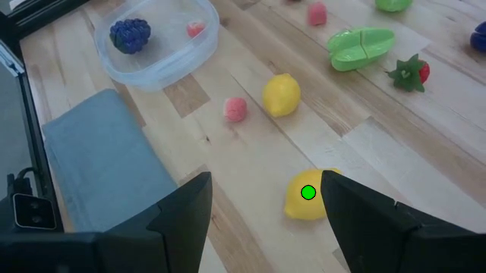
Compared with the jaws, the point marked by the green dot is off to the right.
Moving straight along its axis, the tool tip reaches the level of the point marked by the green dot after 90 mm.
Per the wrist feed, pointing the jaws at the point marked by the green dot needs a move down.
